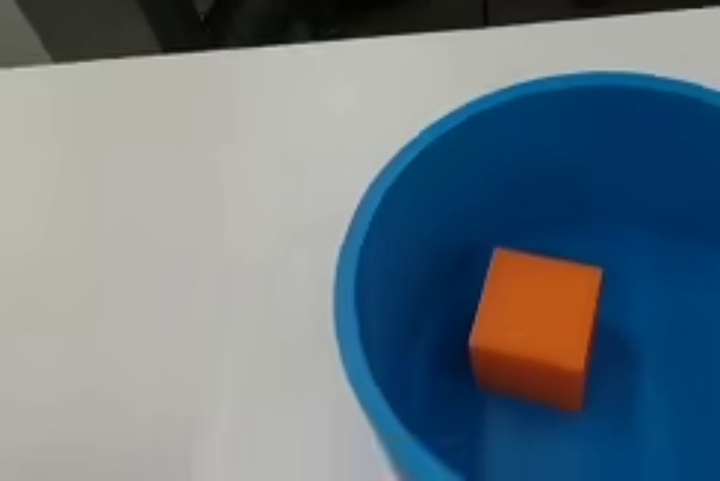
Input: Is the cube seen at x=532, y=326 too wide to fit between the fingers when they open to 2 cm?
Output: yes
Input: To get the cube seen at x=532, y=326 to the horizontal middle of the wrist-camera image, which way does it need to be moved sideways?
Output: left
